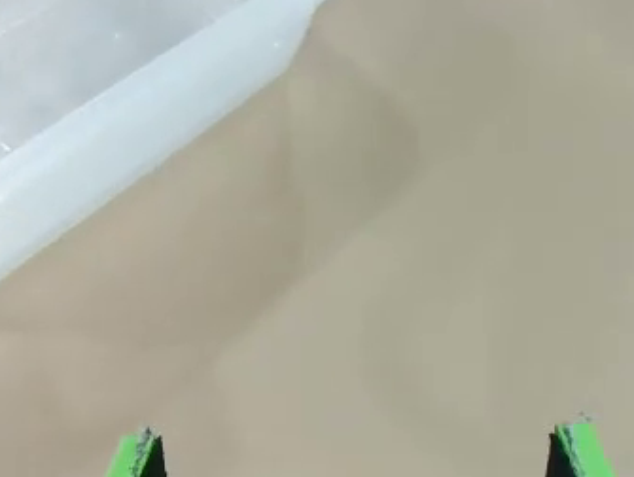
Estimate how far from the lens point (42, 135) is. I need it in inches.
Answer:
about 10.6 inches
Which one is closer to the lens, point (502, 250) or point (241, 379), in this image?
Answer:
point (241, 379)
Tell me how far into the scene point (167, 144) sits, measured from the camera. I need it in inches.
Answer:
about 15.3 inches
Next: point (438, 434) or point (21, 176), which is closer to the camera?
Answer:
point (21, 176)
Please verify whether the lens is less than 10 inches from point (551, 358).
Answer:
nope
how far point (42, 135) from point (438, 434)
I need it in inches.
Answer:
about 9.9 inches
